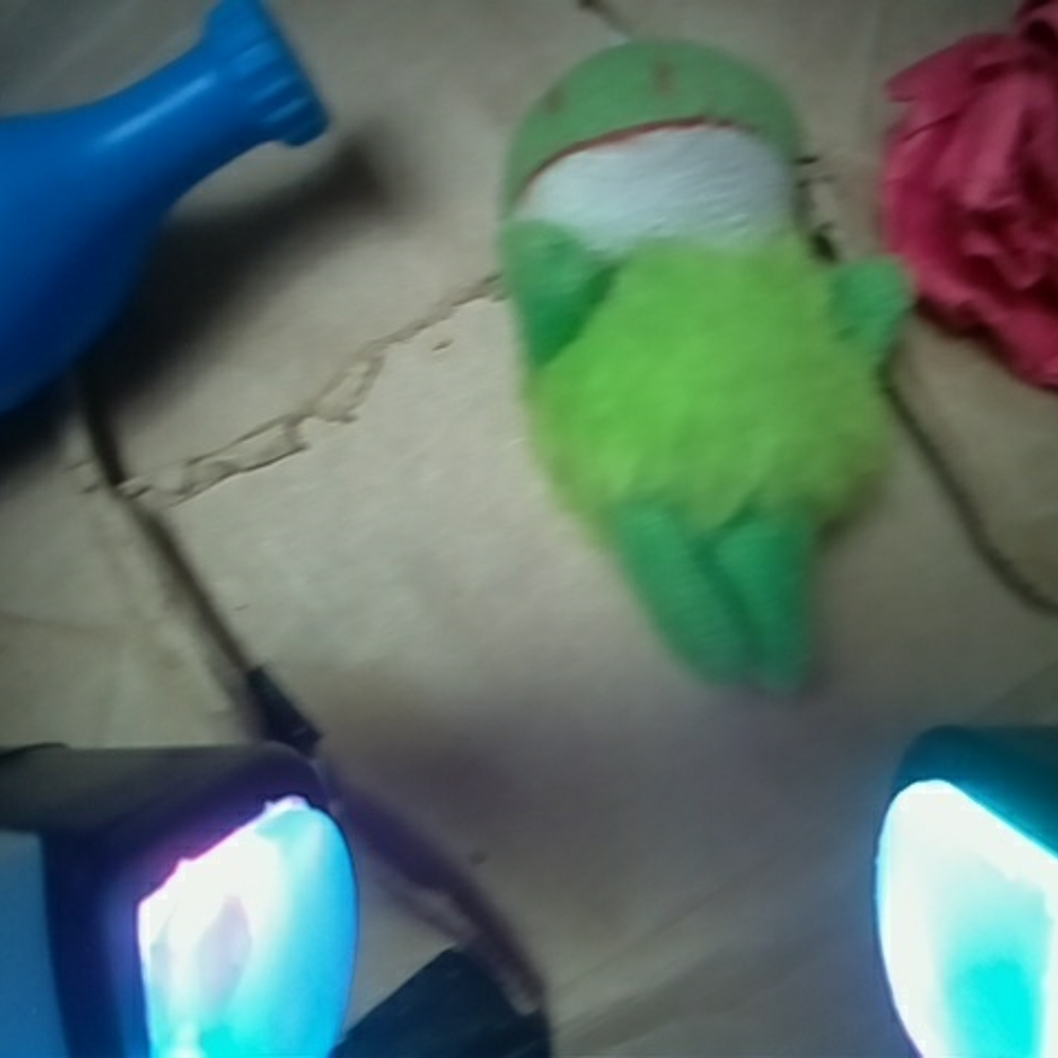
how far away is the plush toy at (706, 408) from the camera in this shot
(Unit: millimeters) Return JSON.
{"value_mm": 75}
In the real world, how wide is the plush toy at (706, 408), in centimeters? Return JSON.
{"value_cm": 4.2}
